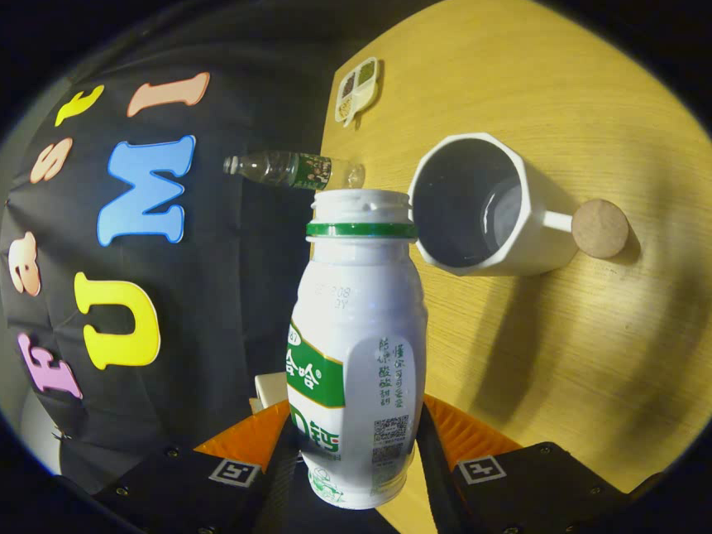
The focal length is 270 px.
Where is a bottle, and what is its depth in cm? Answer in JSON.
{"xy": [360, 316], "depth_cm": 8.1}
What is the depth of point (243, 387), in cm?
69.2
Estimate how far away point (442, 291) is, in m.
0.254
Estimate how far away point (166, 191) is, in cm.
53.2
